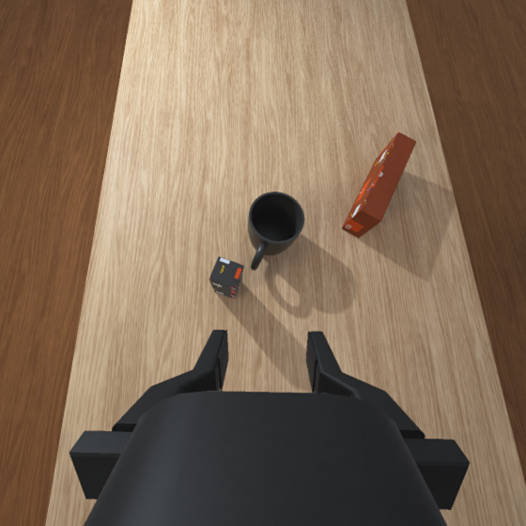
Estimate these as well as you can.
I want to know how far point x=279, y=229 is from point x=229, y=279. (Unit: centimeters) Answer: 14.7 centimetres
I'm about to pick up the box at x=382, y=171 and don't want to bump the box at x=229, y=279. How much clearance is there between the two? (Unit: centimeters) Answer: 18.0 centimetres
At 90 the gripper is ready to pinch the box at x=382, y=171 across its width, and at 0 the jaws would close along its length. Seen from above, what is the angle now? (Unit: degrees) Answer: 62°
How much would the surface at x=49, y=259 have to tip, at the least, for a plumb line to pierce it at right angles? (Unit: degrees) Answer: 0°
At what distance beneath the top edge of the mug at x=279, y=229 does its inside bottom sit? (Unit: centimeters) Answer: 6.3 centimetres
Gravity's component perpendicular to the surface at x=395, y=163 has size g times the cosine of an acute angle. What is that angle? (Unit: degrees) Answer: 0°
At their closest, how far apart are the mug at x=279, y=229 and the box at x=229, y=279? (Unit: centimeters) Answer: 1.5 centimetres
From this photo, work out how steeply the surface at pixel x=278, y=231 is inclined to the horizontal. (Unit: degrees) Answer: 0°
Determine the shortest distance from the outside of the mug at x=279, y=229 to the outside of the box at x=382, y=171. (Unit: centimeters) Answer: 8.1 centimetres
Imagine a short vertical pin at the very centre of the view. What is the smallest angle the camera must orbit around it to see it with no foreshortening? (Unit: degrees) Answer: 73°
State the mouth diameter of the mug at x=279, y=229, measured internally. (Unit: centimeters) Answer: 6.6 centimetres
